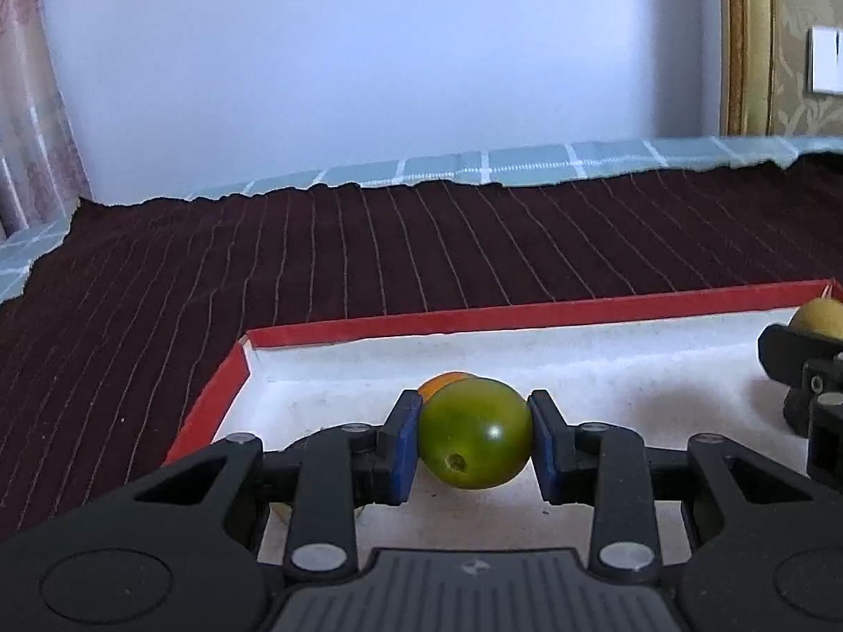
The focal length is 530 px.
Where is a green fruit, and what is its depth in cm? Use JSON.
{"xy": [475, 434], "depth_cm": 12.3}
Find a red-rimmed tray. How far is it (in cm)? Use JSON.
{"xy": [550, 312], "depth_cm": 24.4}
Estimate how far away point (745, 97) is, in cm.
59.5
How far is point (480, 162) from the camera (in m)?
0.532
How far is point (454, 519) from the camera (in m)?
0.187
